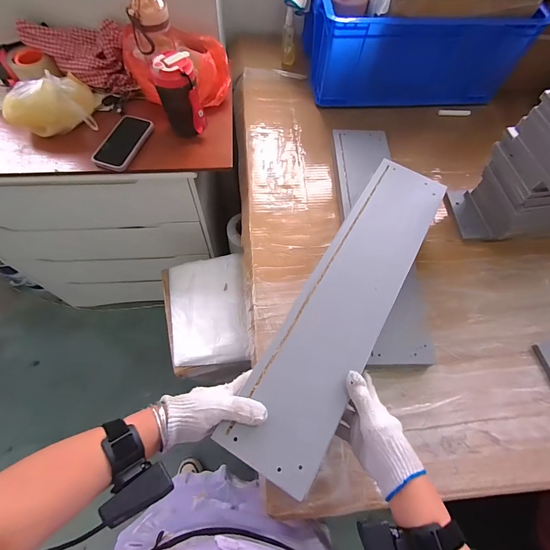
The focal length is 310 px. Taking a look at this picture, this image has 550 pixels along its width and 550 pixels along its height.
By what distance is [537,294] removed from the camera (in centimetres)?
66.4

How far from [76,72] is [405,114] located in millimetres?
862

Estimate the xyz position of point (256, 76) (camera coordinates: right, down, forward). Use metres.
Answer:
(-0.053, -0.573, 0.909)

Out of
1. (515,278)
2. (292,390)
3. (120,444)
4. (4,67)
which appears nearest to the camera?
(120,444)

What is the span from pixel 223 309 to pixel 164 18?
2.126ft

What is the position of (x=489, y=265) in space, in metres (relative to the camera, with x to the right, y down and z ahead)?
(0.468, -0.020, 0.688)

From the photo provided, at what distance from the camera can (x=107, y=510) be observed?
12.71 inches

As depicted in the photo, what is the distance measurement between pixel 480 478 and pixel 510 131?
618 millimetres

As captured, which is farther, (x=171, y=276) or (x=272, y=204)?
(x=171, y=276)

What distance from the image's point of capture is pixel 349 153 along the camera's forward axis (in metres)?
0.752

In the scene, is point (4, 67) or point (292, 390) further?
point (4, 67)

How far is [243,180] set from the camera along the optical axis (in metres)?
0.779

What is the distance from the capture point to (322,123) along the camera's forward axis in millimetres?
850

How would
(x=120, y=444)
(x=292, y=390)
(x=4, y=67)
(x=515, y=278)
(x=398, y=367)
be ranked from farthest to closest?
(x=4, y=67) > (x=515, y=278) > (x=398, y=367) > (x=292, y=390) > (x=120, y=444)

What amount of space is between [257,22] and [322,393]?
3.727 feet

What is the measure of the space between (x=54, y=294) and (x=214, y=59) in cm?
118.0

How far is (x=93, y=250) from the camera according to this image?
1.197 meters

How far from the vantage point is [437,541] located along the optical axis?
32.4cm

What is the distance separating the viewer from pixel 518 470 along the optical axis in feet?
1.721

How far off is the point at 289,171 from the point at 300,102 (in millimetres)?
251

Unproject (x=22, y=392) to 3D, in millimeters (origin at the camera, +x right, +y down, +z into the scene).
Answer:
(-1054, 491, 1316)

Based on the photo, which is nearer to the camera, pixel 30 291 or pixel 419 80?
pixel 419 80

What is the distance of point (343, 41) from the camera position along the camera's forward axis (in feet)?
2.377
